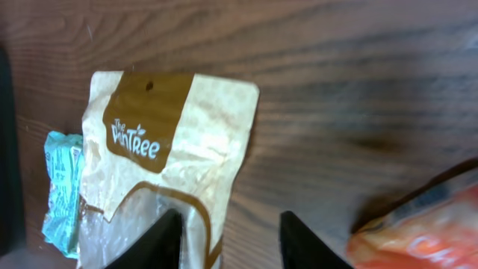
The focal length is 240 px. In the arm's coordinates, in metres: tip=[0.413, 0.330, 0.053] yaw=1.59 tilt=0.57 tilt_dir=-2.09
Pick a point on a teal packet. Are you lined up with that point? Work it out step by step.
Teal packet: pixel (63, 146)
Going straight down, the gripper lands at: (285, 178)
Offset right in the image ≈ -0.230 m
Offset up in the image ≈ -0.001 m
Image right, in the arm's axes = (cos(yaw), sin(yaw)) = (cos(1.59), sin(1.59)) = (-0.019, 1.000)
Image up, in the arm's axes = (-sin(yaw), cos(yaw)) = (-1.000, -0.019)
Move = offset right · image right + offset up · image up = -0.230 · (-0.019, 1.000) + (-0.001) · (-1.000, -0.019) = (0.005, -0.230) m
Target = tip + move = (0.413, 0.330) + (0.005, -0.230) = (0.418, 0.100) m
Length of the move = √(0.005² + (-0.230)²) = 0.230 m
Lined up (within 0.02 m)? 0.230 ≥ 0.02, so no
